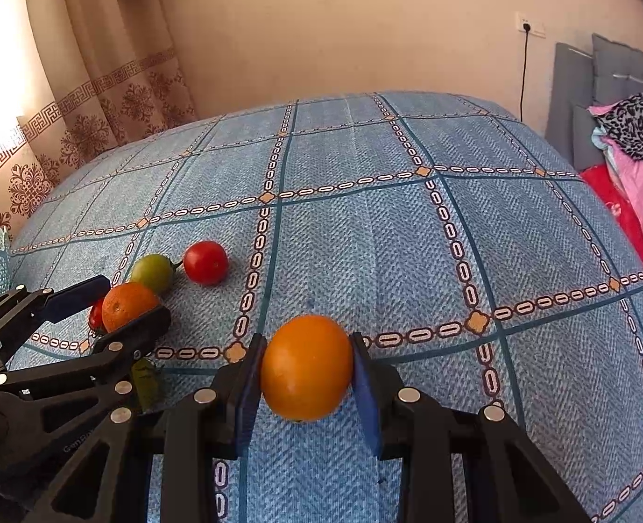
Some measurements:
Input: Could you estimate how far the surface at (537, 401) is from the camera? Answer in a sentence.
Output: The camera is 0.095 meters from the surface at (537, 401).
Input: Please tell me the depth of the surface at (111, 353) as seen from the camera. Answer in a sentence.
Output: The depth is 0.095 meters.
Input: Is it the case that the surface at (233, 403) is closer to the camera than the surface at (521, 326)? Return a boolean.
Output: True
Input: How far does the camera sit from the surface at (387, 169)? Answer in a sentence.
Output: The depth is 0.225 meters.
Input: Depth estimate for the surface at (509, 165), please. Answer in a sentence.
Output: Its depth is about 0.214 meters.
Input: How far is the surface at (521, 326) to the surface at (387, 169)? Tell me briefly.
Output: Roughly 0.158 meters in a straight line.
